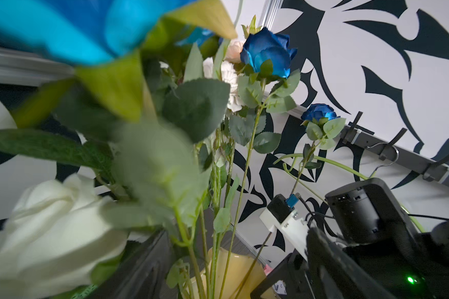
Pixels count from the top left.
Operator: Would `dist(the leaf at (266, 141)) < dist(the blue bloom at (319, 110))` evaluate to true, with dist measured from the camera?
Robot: yes
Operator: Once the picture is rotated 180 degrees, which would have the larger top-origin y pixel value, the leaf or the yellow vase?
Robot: the leaf
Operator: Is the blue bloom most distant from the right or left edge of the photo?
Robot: left
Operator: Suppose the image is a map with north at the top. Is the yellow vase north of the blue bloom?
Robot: no
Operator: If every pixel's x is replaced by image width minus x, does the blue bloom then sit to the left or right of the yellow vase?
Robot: left
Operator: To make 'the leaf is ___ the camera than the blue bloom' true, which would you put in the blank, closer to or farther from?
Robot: closer to
